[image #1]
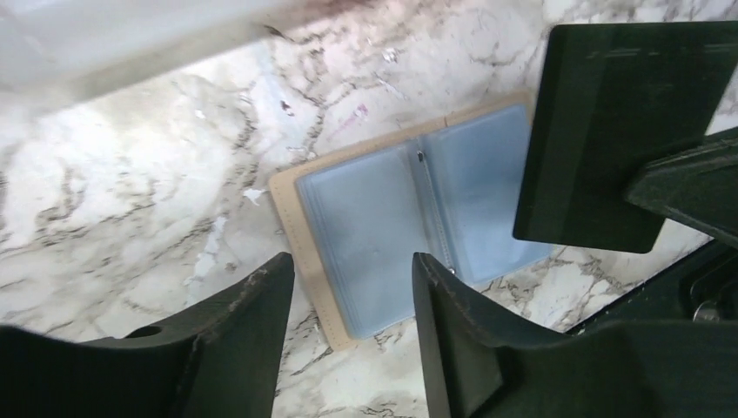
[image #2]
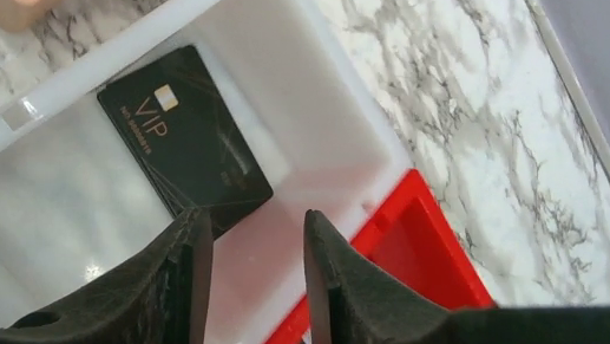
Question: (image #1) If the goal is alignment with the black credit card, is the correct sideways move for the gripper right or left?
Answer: right

